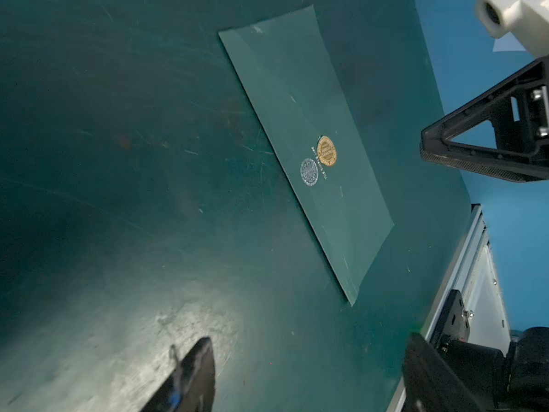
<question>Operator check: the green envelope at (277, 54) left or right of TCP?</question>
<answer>left</answer>
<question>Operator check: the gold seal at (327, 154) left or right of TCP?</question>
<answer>right</answer>
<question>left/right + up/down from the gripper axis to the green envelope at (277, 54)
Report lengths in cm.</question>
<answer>left by 2cm, up by 5cm</answer>
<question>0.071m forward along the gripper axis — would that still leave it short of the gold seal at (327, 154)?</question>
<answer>yes</answer>
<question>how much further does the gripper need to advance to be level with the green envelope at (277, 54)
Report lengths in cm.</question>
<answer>18cm</answer>
